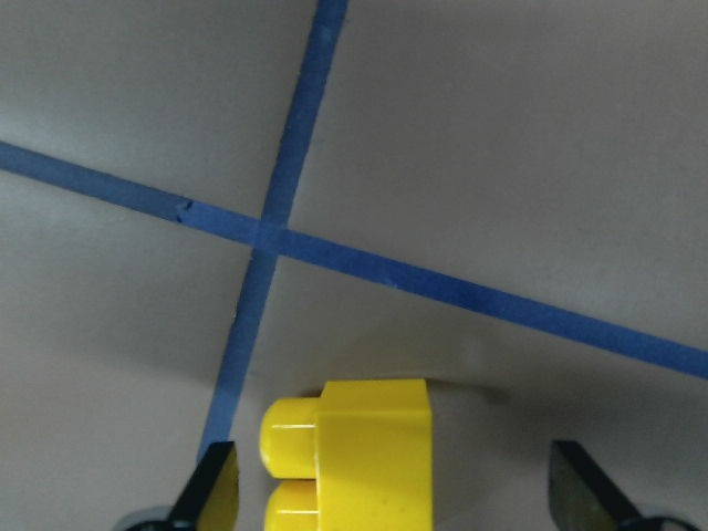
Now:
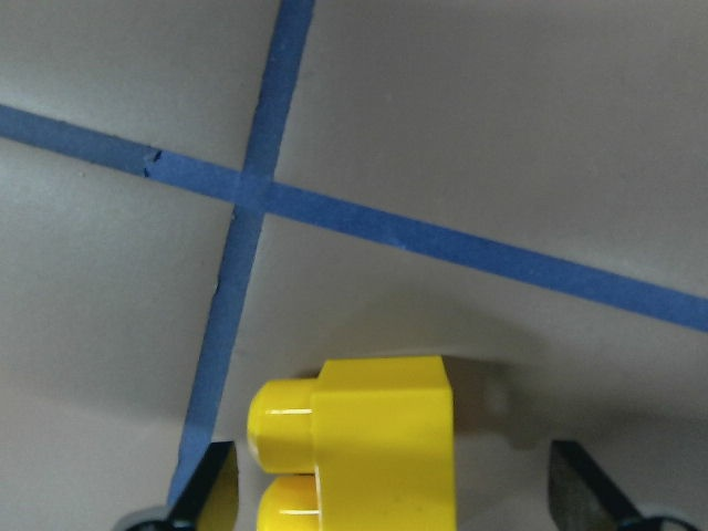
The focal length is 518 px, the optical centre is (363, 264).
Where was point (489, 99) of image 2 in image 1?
[469, 165]
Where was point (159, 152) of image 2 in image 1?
[191, 201]
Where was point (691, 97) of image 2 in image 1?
[637, 168]
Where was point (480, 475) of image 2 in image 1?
[458, 480]
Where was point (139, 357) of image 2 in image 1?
[167, 375]
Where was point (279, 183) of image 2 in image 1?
[291, 230]
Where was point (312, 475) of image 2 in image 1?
[313, 480]
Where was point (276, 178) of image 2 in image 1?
[289, 226]
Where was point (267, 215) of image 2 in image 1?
[280, 256]
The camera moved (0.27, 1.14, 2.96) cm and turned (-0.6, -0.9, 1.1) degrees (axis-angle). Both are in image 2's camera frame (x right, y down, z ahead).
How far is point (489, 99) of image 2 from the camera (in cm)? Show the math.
Same point in image 1: (469, 165)
Lens distortion: small
Corrected for the turn = (469, 165) rotated by (0.6, 0.9, -1.1) degrees = (476, 157)
Shift in y = 157 - 99 = 58 px
Pixels from centre = 157 - 264 = -107 px
Depth = (focal length * move down - pixels from centre * move ahead) / shift = (518 * 1.14 - (-107) * 2.96) / 58 = (590.52 - (-316.72)) / 58 = 907.24 / 58 = 15.6 cm
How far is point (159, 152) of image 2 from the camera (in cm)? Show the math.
Same point in image 1: (191, 201)
Lens distortion: small
Corrected for the turn = (191, 201) rotated by (0.6, 0.9, -1.1) degrees = (199, 199)
Shift in y = 199 - 152 = 47 px
Pixels from centre = 199 - 264 = -65 px
Depth = (focal length * move down - pixels from centre * move ahead) / shift = (518 * 1.14 - (-65) * 2.96) / 47 = (590.52 - (-192.4)) / 47 = 782.92 / 47 = 16.7 cm
